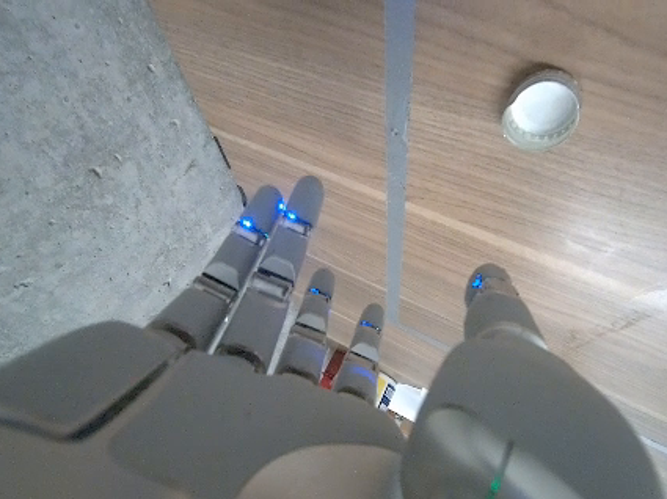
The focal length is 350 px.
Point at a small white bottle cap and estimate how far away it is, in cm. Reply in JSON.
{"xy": [545, 104], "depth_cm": 19.1}
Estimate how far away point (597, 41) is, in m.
0.17
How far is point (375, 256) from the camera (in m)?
0.42
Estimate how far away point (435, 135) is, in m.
0.25
